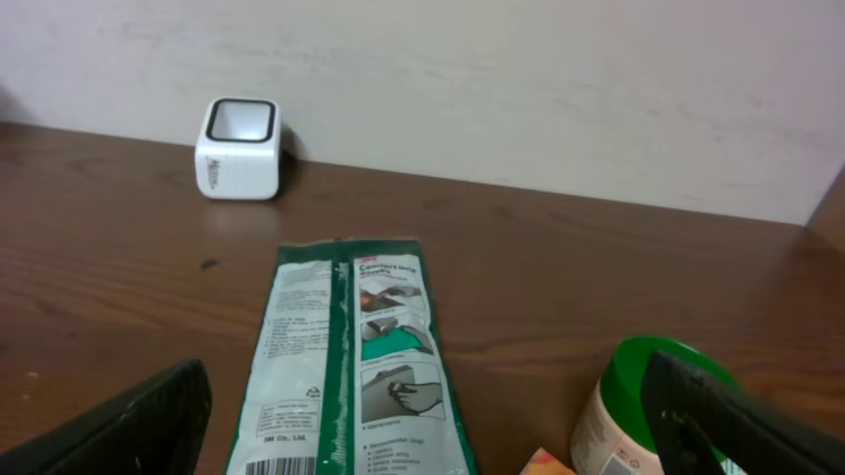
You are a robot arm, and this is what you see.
How much is the width of the white barcode scanner, in centimetres?
9.0 centimeters
Camera-to-white barcode scanner range, in centimetres?
47.3 centimeters
